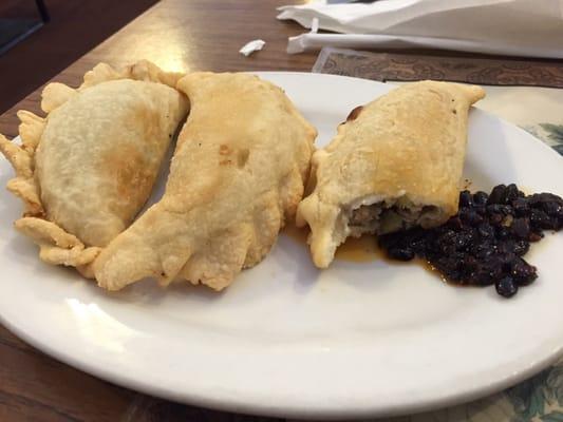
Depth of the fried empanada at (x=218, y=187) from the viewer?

375 millimetres

